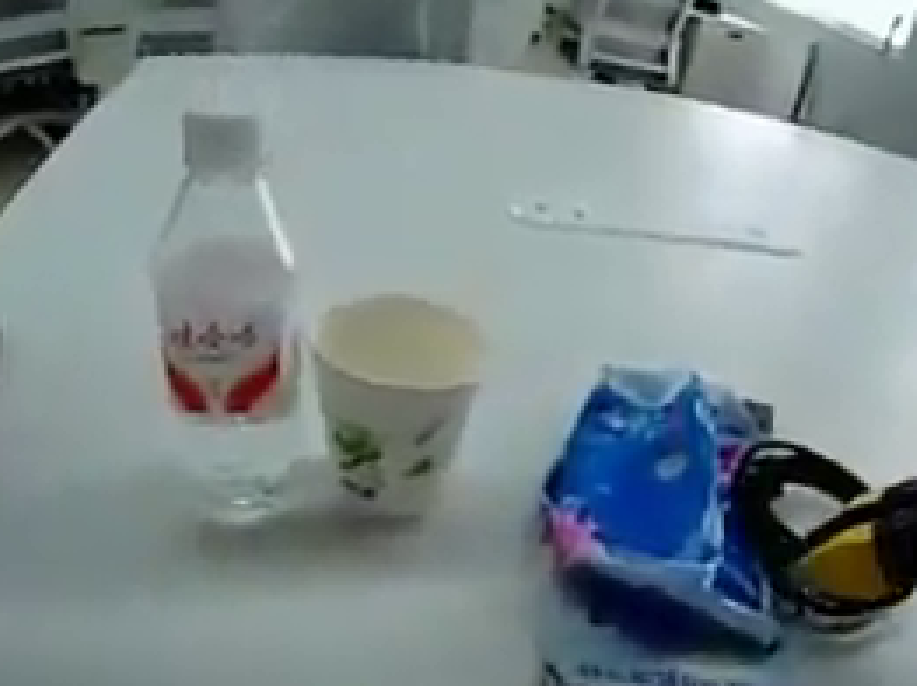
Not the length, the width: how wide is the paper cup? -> The paper cup: about 6.0 cm.
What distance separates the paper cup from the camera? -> The camera is 29.9 cm from the paper cup.
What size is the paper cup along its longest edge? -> Around 9.0 cm, longest side.
